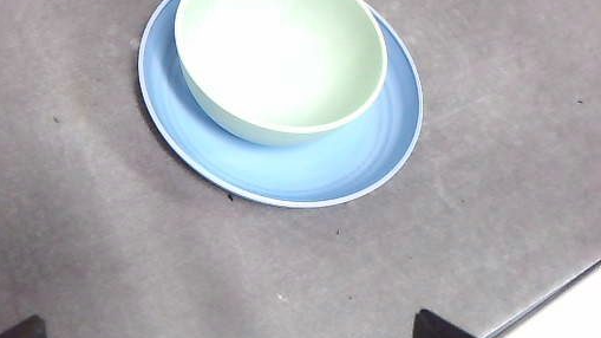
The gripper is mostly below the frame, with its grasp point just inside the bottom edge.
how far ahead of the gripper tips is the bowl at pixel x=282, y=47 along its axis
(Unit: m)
The bowl at pixel x=282, y=47 is 0.307 m ahead.
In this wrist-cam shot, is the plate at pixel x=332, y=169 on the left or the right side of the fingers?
The answer is right.
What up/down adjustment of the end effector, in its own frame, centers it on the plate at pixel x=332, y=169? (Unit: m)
Go 0.038 m down.
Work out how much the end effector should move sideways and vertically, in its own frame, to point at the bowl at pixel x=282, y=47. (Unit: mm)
It's 37 mm to the right and 37 mm up.
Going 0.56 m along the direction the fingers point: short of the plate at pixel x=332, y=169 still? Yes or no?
no
